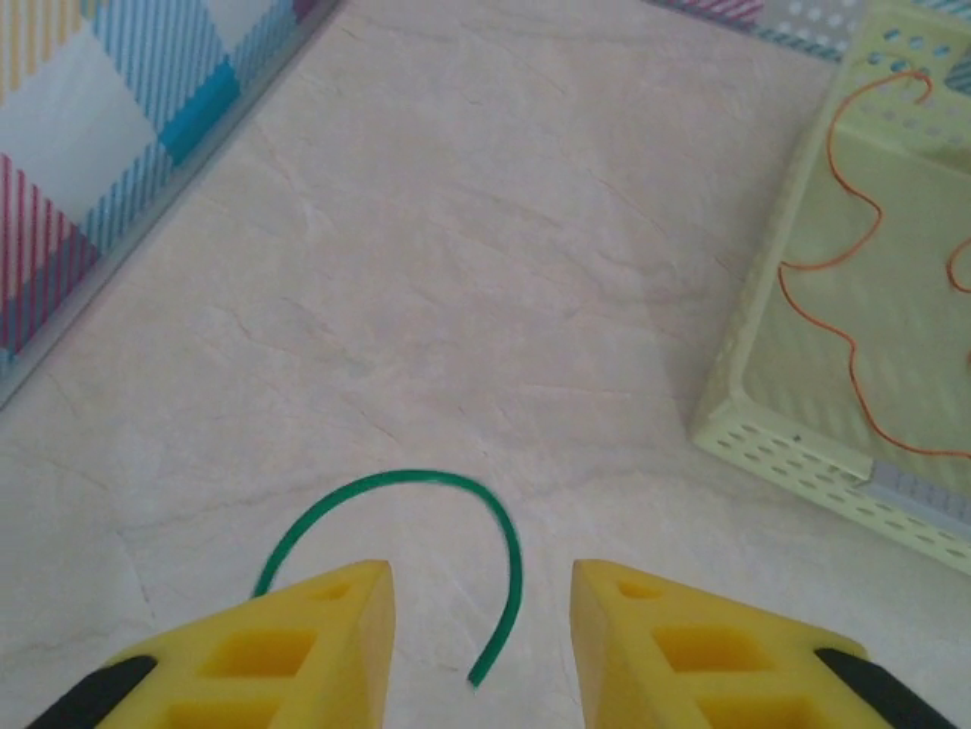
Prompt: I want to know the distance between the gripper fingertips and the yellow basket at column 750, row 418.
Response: 19.0cm away.

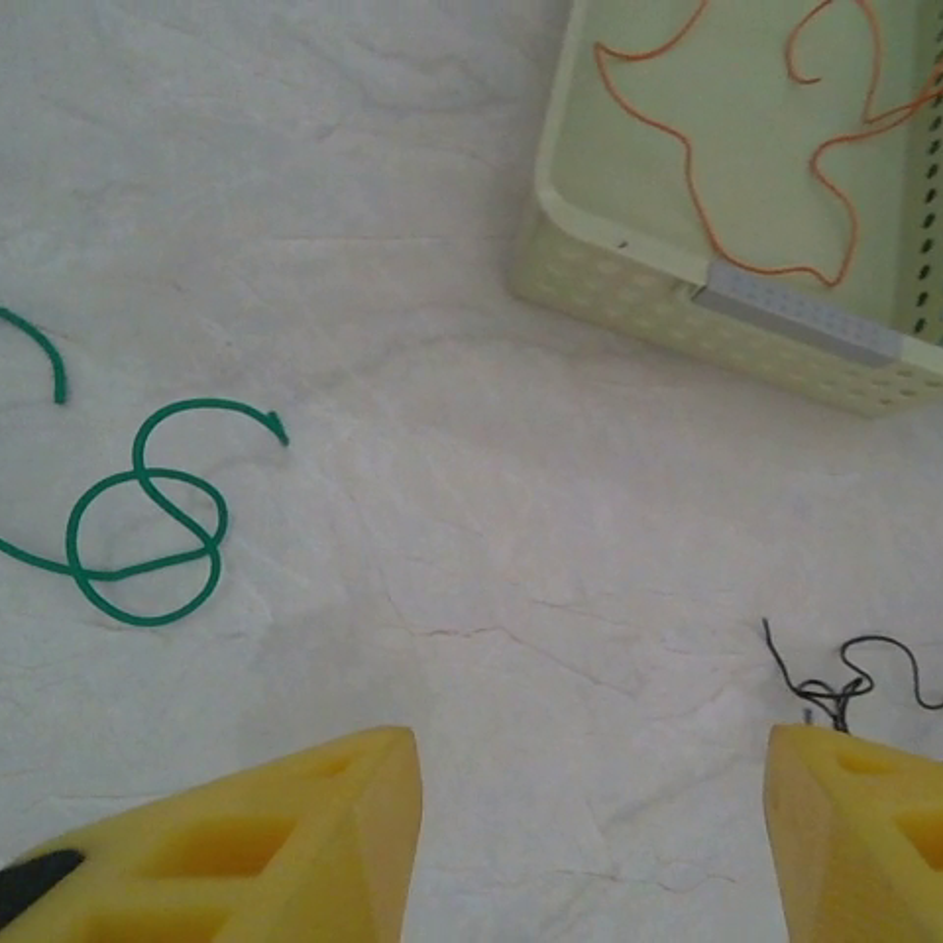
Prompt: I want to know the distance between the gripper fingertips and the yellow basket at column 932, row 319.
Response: 32.7cm away.

